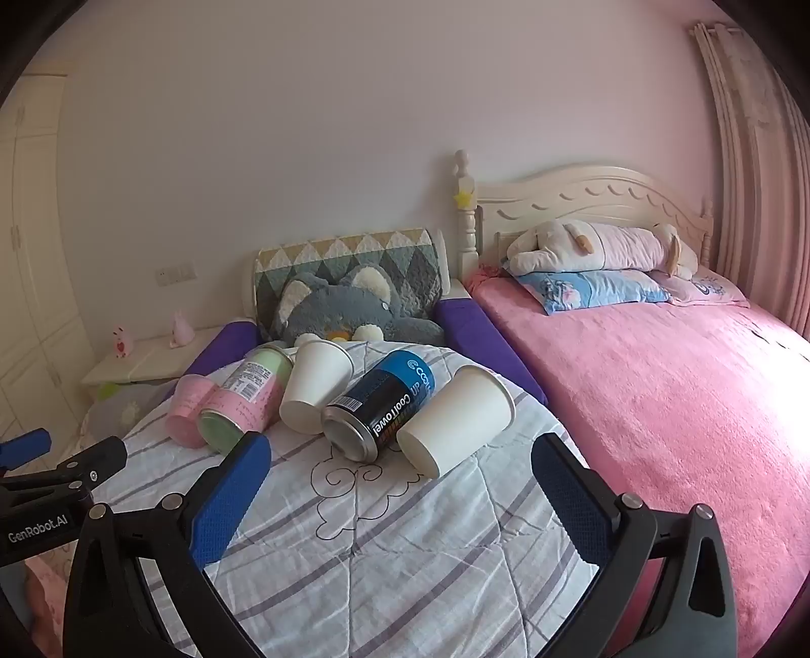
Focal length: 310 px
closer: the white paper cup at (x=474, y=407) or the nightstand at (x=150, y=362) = white paper cup
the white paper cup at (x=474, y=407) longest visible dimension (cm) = 10.1
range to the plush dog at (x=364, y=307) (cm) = 92.9
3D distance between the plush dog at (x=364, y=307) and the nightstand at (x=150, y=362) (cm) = 100.6
